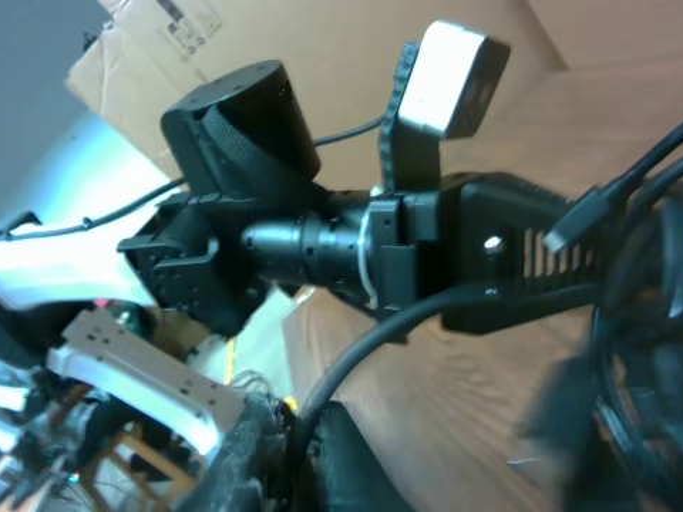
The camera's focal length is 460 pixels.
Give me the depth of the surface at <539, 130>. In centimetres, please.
about 86cm

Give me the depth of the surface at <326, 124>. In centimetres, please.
about 97cm

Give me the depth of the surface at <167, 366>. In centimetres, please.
about 45cm

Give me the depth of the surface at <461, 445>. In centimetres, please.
about 48cm

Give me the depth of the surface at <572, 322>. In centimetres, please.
about 50cm

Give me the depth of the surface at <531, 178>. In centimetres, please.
about 76cm

